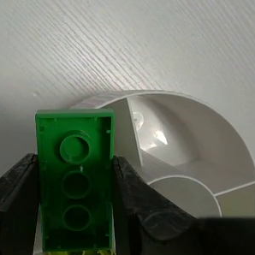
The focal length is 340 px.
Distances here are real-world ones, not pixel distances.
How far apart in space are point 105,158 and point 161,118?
144 mm

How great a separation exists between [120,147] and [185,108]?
0.177 feet

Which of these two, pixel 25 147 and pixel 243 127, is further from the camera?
pixel 243 127

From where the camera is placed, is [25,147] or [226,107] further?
[226,107]

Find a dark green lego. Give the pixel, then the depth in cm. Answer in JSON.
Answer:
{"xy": [75, 192], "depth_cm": 14.1}

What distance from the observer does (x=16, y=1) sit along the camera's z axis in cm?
25.1

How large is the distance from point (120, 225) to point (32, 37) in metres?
0.195

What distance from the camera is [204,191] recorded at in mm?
184

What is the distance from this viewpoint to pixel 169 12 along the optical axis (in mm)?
291

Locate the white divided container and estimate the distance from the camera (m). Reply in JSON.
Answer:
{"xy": [232, 153], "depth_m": 0.228}

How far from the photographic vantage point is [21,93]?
260 millimetres

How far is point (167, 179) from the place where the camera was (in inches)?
7.02

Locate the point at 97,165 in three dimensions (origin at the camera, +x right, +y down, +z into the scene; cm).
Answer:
(-1.3, 1.6, 14.2)

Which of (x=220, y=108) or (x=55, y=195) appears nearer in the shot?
(x=55, y=195)

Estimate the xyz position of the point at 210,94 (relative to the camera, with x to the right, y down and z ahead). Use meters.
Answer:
(0.073, -0.030, 0.312)

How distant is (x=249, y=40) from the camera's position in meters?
0.318

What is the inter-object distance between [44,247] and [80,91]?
0.507 feet

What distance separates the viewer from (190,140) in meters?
0.280

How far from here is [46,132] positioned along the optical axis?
0.135 m
